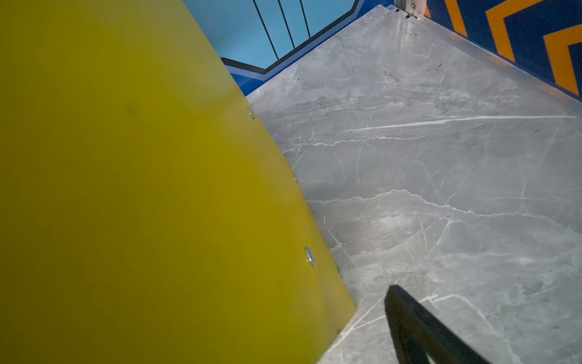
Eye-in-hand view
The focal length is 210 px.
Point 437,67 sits 301 millimetres from the camera.
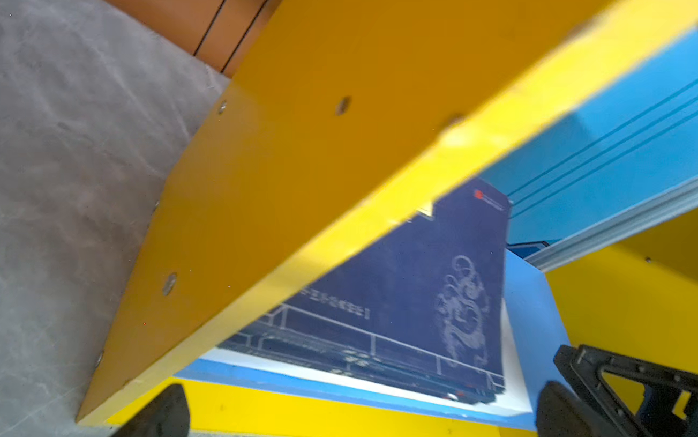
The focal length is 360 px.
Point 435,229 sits 233 millimetres from the camera.
